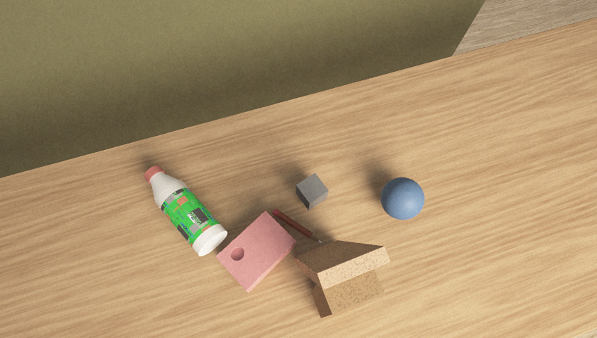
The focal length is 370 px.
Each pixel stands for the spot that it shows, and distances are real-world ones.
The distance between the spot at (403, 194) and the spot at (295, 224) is 6.7 in.
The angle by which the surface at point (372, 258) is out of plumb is 75°.
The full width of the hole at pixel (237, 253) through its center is 0.8 in.
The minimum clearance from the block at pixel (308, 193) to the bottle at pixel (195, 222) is 5.0 in.
